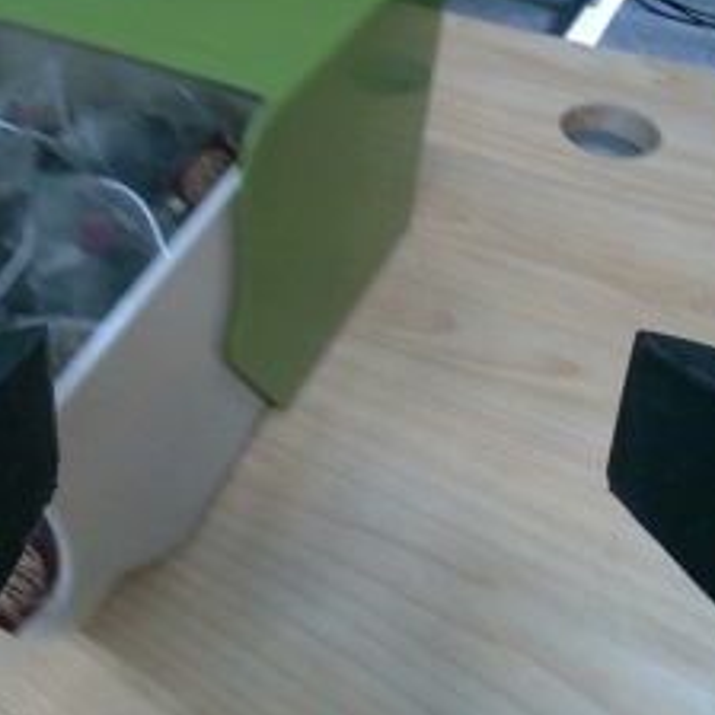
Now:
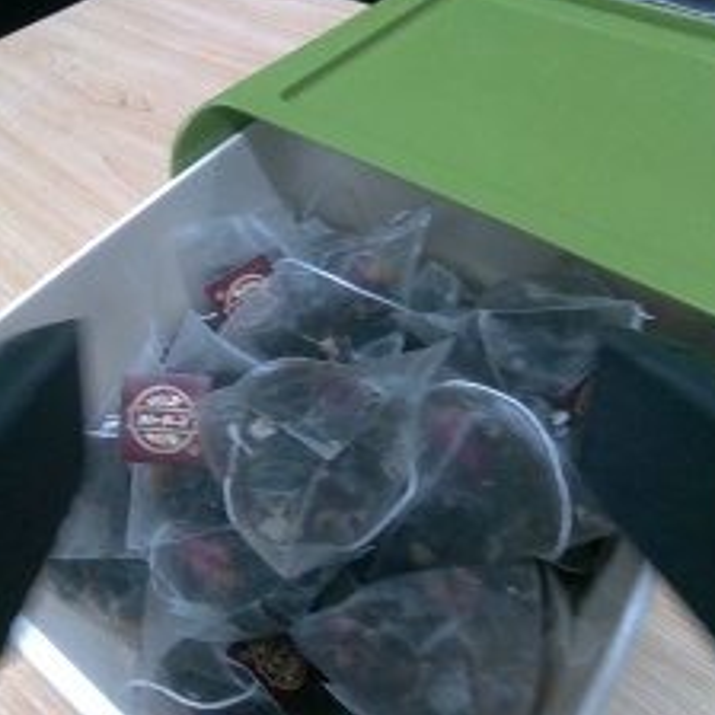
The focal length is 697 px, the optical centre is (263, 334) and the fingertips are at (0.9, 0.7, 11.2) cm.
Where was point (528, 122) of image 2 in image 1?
out of view
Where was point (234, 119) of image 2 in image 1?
out of view
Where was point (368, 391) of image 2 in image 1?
out of view
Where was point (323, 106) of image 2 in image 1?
out of view
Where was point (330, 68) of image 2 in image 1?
out of view
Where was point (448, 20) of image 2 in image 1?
out of view
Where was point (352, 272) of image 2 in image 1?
[4, 114]
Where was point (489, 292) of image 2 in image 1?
[114, 114]
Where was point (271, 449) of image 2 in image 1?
out of view
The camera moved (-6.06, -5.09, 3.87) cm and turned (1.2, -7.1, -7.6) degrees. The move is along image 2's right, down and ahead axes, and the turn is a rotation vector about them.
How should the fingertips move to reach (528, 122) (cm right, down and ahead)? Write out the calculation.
In image 1: out of view, so can't triangulate
Depth ≈ 17.6 cm
Right of the camera = (x − centre x) × depth / focal length = (528 − 263) × 17.6 / 697 = 6.7 cm
Down from the camera = (y − centre y) × depth / focal length = (122 − 334) × 17.6 / 697 = -5.4 cm
From the fingertips = (right, down, depth) − fingertips = (6.7, -5.4, 17.6) − (0.9, 0.7, 11.2) = (5.8, -6.1, 6.4) cm
Between the fingers? no
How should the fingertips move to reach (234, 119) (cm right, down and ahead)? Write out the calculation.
In image 1: out of view, so can't triangulate
Depth ≈ 18.8 cm
Right of the camera = (x − centre x) × depth / focal length = (234 − 263) × 18.8 / 697 = -0.8 cm
Down from the camera = (y − centre y) × depth / focal length = (119 − 334) × 18.8 / 697 = -5.8 cm
From the fingertips = (right, down, depth) − fingertips = (-0.8, -5.8, 18.8) − (0.9, 0.7, 11.2) = (-1.7, -6.5, 7.6) cm
Between the fingers? no
